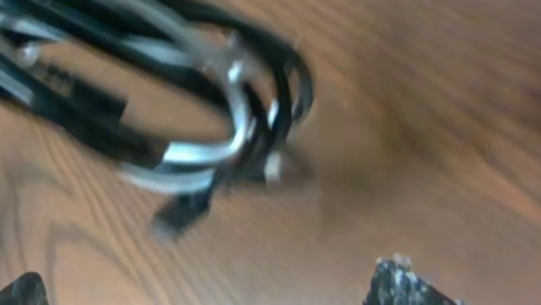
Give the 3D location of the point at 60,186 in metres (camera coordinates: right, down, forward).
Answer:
(-0.183, 0.030, 0.399)

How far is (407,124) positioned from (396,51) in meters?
0.055

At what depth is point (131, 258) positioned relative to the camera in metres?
0.340

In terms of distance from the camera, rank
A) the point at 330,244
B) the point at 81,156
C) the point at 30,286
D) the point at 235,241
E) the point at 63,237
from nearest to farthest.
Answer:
the point at 30,286
the point at 330,244
the point at 235,241
the point at 63,237
the point at 81,156

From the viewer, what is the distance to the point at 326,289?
0.924 ft

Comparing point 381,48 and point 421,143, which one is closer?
point 421,143

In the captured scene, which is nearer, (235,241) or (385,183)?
(385,183)

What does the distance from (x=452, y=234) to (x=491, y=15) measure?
139 mm

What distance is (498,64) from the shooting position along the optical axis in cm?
30.0

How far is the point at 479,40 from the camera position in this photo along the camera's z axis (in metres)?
0.311

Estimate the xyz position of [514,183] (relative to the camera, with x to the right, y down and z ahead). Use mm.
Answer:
(124, 16, 270)

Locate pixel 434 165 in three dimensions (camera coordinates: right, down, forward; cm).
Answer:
(9.1, 0.7, 28.9)

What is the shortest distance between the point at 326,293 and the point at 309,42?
0.178 m

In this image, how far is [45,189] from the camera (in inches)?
15.94

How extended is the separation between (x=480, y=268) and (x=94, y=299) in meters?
0.249

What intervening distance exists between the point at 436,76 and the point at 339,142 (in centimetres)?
7.0

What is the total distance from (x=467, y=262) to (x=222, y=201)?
150 mm

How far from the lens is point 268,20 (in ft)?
1.262

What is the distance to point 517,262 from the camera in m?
0.254

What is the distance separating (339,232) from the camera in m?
0.292

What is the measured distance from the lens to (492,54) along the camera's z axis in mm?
304

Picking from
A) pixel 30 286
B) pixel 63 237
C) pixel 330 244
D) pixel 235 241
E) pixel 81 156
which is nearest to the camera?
pixel 30 286

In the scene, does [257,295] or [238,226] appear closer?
[257,295]
